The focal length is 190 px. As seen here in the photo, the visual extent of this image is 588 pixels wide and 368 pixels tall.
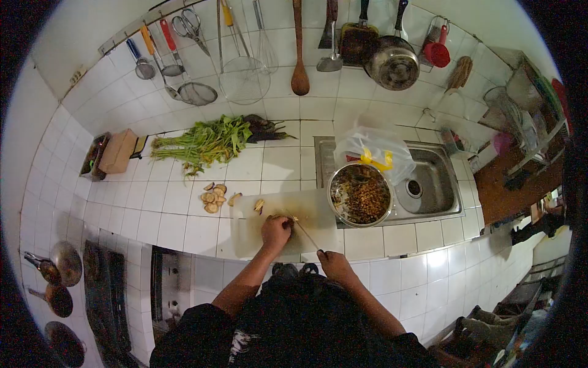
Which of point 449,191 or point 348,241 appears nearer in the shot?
point 449,191

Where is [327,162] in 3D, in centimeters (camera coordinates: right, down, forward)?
(15.4, -7.8, 74.3)

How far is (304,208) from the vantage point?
65.9 centimetres

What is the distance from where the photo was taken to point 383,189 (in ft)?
2.165

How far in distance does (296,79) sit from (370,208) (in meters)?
0.533

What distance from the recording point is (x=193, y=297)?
1.259 meters

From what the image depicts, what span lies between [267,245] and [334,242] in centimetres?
23.0

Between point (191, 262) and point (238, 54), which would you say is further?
point (191, 262)

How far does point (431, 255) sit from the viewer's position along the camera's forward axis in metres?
1.213

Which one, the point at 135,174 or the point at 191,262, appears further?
the point at 191,262

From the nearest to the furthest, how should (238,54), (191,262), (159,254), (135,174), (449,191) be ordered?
(238,54)
(449,191)
(135,174)
(159,254)
(191,262)

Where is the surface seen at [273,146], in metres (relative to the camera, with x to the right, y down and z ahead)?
(-0.066, -0.149, 0.789)

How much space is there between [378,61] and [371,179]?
1.413 feet

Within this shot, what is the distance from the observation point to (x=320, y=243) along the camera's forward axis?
0.601m

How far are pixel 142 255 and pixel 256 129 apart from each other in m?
0.975

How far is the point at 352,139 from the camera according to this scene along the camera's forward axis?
0.591 m

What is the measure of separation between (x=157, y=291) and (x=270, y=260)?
1.156 meters

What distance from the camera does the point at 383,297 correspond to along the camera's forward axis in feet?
3.969

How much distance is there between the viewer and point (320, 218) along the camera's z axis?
0.641 m

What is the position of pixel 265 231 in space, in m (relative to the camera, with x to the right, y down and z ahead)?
(-0.076, 0.162, 0.596)

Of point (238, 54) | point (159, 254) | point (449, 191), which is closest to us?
point (238, 54)

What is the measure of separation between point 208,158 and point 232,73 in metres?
0.380

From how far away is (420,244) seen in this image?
0.591 m
